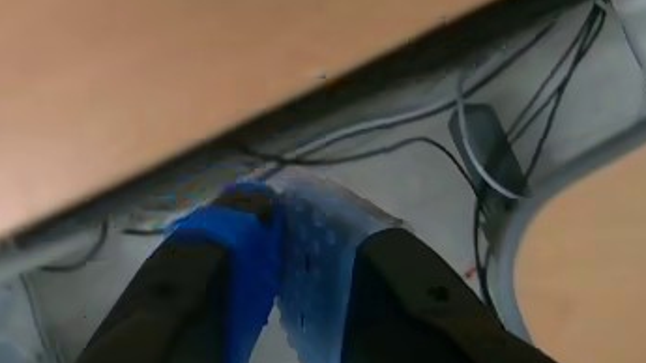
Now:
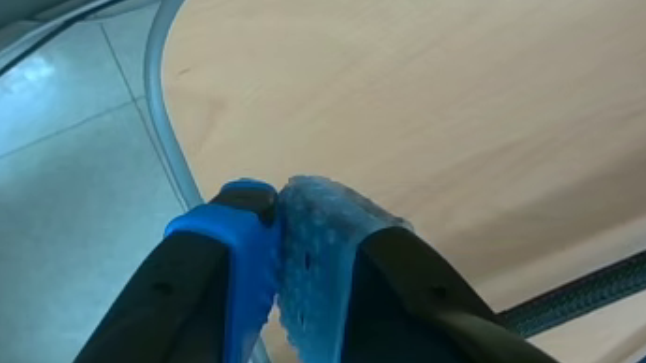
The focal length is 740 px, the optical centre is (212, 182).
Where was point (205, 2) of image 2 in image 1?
[556, 216]
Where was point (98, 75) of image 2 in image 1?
hidden
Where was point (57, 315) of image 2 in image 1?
out of view
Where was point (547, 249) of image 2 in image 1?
out of view
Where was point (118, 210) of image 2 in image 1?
hidden
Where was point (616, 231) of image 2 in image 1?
out of view
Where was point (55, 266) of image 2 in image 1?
out of view
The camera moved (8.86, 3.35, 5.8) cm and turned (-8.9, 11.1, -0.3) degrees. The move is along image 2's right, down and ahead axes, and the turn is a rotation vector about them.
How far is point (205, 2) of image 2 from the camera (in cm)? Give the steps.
Match in image 1: (556, 216)
Lens distortion: small
With the camera's turn undone = (556, 216) rotated by (8.9, -11.1, 0.3) degrees = (395, 103)
Parallax in x = 395 - 205 = 190 px
Pixels from centre = 395 - 212 = 183 px
Depth = (focal length · move right - pixels from centre · move ahead) / parallax = (740 · 8.86 - 183 · 5.8) / 190 = (6556.4 - 1061.4) / 190 = 5495 / 190 = 28.9 cm
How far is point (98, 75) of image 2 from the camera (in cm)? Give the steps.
Match in image 1: hidden, so can't triangulate
Depth ≈ 102.6 cm
